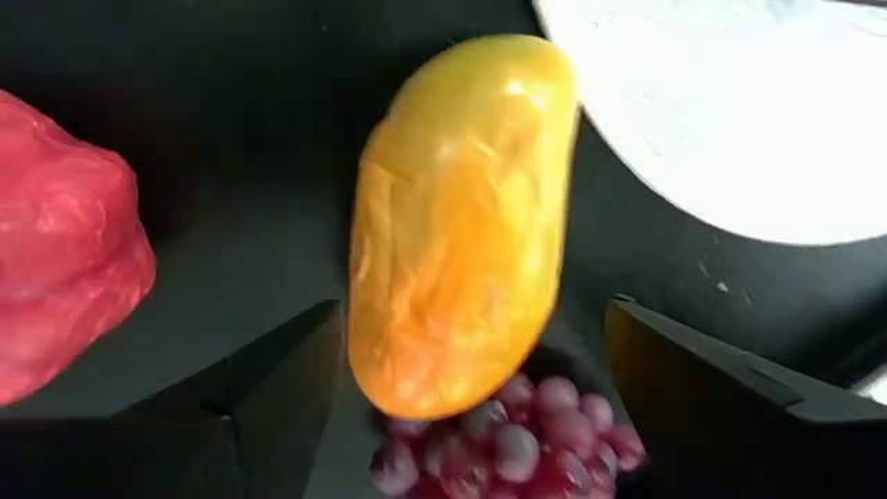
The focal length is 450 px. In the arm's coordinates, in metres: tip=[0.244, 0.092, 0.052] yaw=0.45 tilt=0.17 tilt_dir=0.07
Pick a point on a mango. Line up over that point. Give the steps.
Mango: at (464, 223)
Spot straight below the gripper: (469, 289)
Gap right in the picture ~ -0.001 m
Gap up in the picture ~ 0.018 m
Picture right, in the arm's axes = (cos(yaw), sin(yaw)) = (cos(0.45), sin(0.45)) = (0.900, 0.435)
Picture up, in the arm's axes = (-sin(yaw), cos(yaw)) = (-0.435, 0.900)
Move = gap right * picture right + gap up * picture up = -0.001 * (0.900, 0.435) + 0.018 * (-0.435, 0.900) = (-0.009, 0.016) m
Goal = tip + move = (0.244, 0.092) + (-0.009, 0.016) = (0.235, 0.108) m
Length of the move = sqrt((-0.009)**2 + 0.016**2) = 0.018 m
Lined up before moving (within 0.02 m)? 0.018 < 0.02, so yes
